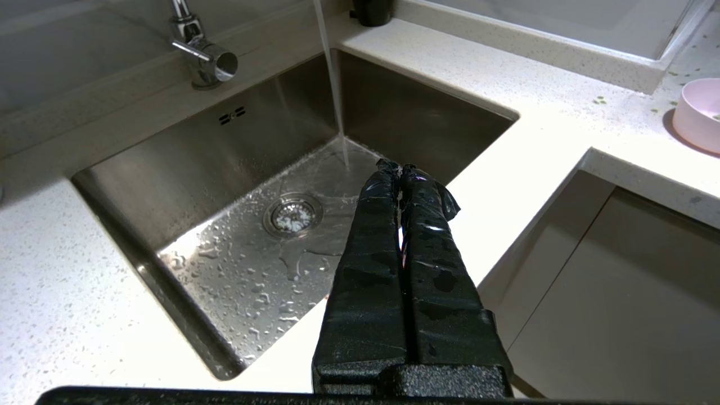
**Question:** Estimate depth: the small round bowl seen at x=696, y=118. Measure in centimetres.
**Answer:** Roughly 44.7 cm.

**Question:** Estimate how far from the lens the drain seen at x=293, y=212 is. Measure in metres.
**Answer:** Roughly 0.703 m.

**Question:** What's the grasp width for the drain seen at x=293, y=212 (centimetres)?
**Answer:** Roughly 11.1 cm.

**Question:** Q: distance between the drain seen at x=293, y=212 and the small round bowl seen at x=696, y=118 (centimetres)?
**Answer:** Roughly 60.9 cm.

